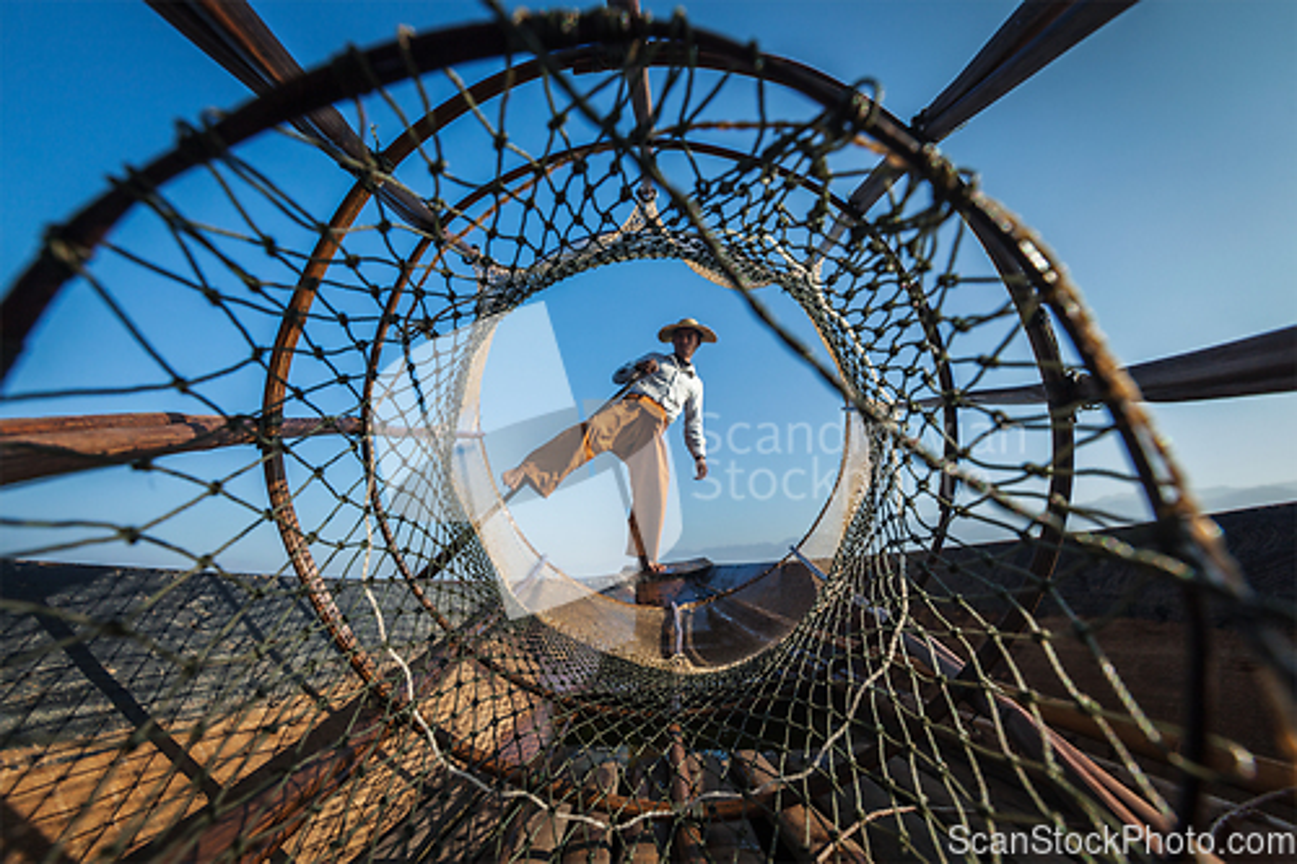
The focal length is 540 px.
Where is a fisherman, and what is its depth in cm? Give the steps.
Location: (634, 434)
Edge pixels: (548, 496), (709, 328)
Span in the image = √((709 - 548)² + (496 - 328)²) = 233 px
Real span ≈ 152.5 cm
Distance from the camera = focal length × real span / span in the image = 540 × 152.5 / 233 = 353.4 cm
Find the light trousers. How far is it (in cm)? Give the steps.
Location: (629, 447)
Edge pixels: (551, 439), (667, 483)
Span in the image = √((667 - 551)² + (483 - 439)²) = 124 px
Real span ≈ 81.3 cm
Distance from the camera = focal length × real span / span in the image = 540 × 81.3 / 124 = 354.0 cm
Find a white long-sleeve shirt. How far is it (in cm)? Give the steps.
Location: (673, 393)
Edge pixels: (642, 359), (706, 452)
Span in the image = √((706 - 642)² + (452 - 359)²) = 113 px
Real span ≈ 75.3 cm
Distance from the camera = focal length × real span / span in the image = 540 × 75.3 / 113 = 359.8 cm
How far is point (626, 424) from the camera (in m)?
3.50
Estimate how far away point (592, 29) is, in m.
1.20
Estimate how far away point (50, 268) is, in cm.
122.2
